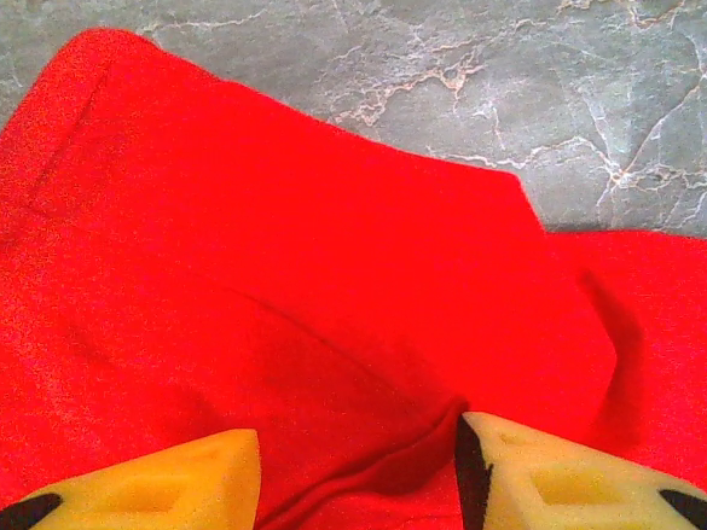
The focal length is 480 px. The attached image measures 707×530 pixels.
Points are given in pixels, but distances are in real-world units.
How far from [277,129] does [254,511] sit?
8.1 cm

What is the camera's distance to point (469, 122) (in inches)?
4.81

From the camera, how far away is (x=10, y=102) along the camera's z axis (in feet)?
0.360

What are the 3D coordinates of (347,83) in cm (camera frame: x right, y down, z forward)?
(-0.2, -4.5, 11.7)

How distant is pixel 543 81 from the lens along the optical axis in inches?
4.81

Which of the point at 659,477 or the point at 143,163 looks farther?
the point at 143,163

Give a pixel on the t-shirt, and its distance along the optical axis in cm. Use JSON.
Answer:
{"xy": [272, 249], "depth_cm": 11.0}

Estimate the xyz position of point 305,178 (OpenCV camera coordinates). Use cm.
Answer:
(-1.1, -2.0, 11.0)

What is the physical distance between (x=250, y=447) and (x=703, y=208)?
137 mm

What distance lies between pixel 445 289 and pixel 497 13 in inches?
2.76

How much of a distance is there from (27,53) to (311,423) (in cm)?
10.9

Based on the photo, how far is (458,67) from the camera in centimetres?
11.9

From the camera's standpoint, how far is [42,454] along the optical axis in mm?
109

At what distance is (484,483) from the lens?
0.075 m

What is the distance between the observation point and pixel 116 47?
0.343 ft

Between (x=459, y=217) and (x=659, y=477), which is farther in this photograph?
(x=459, y=217)

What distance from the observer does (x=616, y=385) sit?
0.120 m
